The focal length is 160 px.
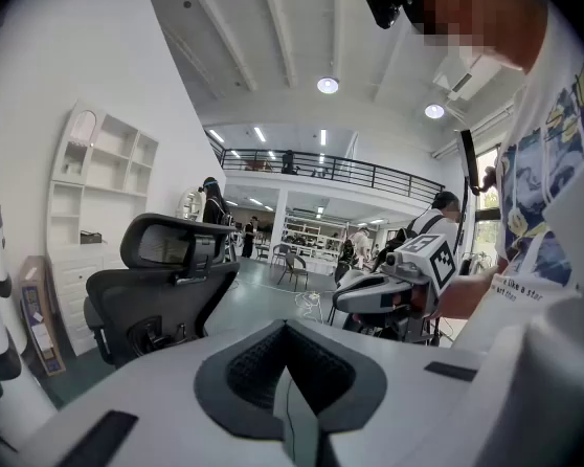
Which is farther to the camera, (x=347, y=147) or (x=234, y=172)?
(x=347, y=147)

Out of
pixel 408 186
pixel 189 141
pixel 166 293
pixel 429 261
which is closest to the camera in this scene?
pixel 429 261

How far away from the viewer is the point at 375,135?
14.383 ft

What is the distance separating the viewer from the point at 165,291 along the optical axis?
0.378m

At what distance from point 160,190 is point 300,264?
2.853 m

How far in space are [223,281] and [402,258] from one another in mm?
637

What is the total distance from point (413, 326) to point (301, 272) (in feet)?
9.017

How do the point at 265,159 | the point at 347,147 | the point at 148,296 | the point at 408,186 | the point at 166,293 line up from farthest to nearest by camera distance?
the point at 347,147, the point at 265,159, the point at 408,186, the point at 166,293, the point at 148,296

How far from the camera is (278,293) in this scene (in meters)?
2.625

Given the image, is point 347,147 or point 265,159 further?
point 347,147

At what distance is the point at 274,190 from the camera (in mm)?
4918

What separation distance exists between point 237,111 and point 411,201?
647.5cm

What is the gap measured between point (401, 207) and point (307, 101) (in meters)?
4.438

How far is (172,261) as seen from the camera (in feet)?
1.181

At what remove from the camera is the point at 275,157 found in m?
5.227

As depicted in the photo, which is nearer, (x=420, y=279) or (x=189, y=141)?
(x=420, y=279)

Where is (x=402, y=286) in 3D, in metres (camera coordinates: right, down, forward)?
(0.155, 0.072, 0.189)

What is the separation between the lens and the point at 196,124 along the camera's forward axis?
6.273 ft

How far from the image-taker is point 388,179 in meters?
4.389

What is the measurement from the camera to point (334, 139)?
618.5 centimetres

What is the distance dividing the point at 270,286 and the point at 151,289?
8.977 feet

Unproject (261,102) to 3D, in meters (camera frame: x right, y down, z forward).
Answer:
(-0.990, -4.423, 4.411)

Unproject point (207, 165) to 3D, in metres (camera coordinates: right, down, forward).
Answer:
(-1.474, -1.212, 2.482)
